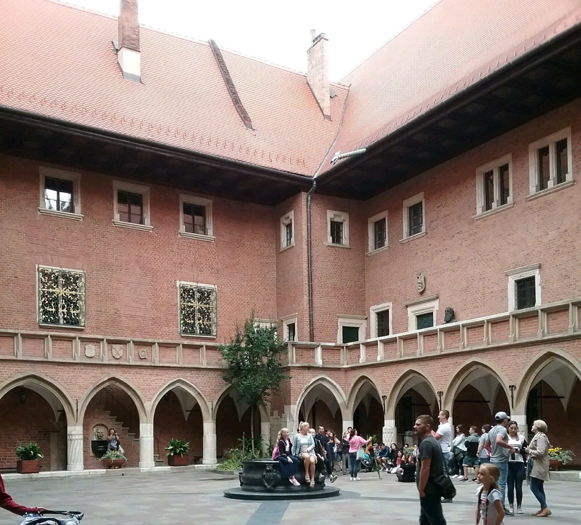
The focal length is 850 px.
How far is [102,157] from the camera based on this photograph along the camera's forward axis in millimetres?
26031

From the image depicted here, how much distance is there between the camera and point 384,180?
2831 centimetres

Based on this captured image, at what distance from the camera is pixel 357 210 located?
29.6m

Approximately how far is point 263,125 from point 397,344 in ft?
32.9

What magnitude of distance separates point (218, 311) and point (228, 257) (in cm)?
191

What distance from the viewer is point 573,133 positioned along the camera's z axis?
2170 centimetres

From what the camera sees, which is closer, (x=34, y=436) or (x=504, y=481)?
(x=504, y=481)

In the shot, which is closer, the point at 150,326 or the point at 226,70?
the point at 150,326

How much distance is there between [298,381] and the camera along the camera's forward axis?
2594 centimetres

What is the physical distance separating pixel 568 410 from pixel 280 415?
8679 millimetres

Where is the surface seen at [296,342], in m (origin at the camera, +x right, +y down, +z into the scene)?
(0.17, 2.47, 26.17)

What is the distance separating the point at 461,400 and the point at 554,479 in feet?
19.5

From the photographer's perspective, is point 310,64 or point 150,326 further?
point 310,64

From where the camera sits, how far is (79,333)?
25.3 meters

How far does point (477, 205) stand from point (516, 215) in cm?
153

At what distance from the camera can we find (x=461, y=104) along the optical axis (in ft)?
72.7

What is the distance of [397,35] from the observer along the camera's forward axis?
32969mm

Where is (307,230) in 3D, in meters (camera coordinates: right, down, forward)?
(0.58, -1.06, 28.33)

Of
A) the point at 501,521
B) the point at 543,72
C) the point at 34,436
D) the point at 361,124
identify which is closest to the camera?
the point at 501,521

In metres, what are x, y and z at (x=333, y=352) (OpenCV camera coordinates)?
(1.38, 2.84, 26.88)

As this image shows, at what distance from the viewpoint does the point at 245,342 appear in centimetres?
2592

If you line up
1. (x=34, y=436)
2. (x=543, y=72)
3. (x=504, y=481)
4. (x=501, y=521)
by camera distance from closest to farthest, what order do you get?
(x=501, y=521) → (x=504, y=481) → (x=543, y=72) → (x=34, y=436)

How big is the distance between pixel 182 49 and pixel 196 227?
7.70 metres
